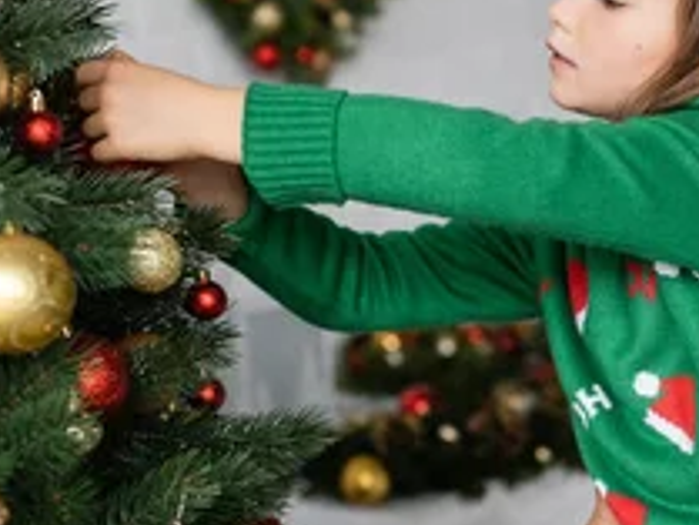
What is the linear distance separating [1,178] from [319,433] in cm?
32

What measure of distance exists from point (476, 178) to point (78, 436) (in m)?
0.31

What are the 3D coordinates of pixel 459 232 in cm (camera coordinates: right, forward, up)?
(9, 151, 2)

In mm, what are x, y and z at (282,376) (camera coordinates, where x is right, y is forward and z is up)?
(-98, 2731, -168)

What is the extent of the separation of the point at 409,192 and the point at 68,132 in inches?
7.9

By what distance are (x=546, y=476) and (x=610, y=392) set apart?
151 centimetres

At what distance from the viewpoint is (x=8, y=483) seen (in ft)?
3.16

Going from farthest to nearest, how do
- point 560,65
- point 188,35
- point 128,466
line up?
point 188,35
point 560,65
point 128,466

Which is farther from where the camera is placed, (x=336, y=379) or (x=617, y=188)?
(x=336, y=379)

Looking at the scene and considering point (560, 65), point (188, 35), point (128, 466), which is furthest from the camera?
point (188, 35)

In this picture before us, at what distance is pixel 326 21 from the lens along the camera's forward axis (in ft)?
8.96

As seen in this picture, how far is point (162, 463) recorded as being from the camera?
1.04m

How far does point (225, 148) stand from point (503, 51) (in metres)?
2.12

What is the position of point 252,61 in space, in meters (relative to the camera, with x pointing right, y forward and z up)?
(-0.14, 2.65, 0.29)

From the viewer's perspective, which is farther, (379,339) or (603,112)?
(379,339)

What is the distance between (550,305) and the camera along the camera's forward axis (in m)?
1.40

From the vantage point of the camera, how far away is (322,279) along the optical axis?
4.69ft

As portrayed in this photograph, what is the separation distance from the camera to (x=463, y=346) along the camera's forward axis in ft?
9.11

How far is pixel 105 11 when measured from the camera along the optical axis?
1017 millimetres

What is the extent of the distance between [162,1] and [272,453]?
5.02 ft

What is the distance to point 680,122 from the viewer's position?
1201 mm

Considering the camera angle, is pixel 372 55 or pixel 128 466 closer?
pixel 128 466

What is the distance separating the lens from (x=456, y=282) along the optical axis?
1498 mm
